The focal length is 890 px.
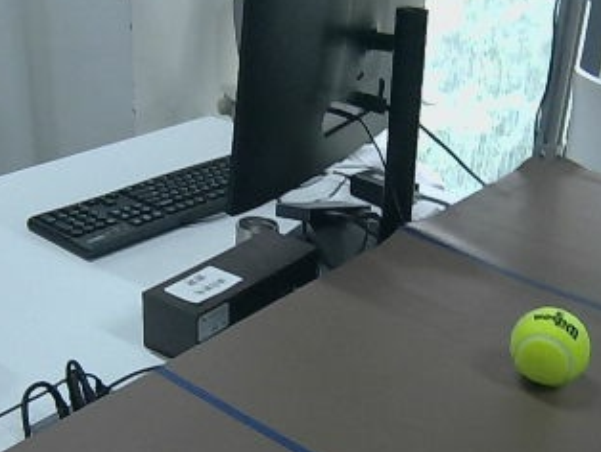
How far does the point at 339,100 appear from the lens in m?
1.142

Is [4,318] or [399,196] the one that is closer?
[4,318]

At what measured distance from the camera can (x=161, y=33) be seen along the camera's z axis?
7.772 ft

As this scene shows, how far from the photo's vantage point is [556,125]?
4.261 feet

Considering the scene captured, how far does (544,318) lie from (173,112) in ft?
6.048

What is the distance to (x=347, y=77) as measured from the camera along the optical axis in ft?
3.766

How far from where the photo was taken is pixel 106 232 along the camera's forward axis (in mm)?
1216

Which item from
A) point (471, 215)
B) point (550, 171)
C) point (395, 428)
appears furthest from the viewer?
point (550, 171)

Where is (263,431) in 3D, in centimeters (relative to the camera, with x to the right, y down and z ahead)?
(-3.0, 16.4, 69.9)

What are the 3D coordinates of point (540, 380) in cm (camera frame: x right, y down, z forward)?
(21.0, 13.5, 76.8)

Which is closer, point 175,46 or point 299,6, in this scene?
point 299,6

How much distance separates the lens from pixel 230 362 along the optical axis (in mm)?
785

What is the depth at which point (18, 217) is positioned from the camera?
4.226 feet

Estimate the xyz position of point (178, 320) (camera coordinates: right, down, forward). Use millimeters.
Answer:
(-130, 102, 948)

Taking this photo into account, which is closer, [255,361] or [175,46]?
[255,361]

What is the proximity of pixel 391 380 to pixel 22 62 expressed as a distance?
202.7 cm

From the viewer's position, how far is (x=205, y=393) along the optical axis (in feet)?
2.429

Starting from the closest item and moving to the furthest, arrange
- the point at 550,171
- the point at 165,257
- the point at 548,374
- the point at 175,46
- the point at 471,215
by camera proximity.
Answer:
1. the point at 548,374
2. the point at 471,215
3. the point at 165,257
4. the point at 550,171
5. the point at 175,46

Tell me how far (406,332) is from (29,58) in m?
1.932

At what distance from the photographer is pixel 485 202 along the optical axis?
1.168 m

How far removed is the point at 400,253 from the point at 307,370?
0.270 meters

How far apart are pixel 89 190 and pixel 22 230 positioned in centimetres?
17.1

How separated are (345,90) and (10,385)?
548 mm
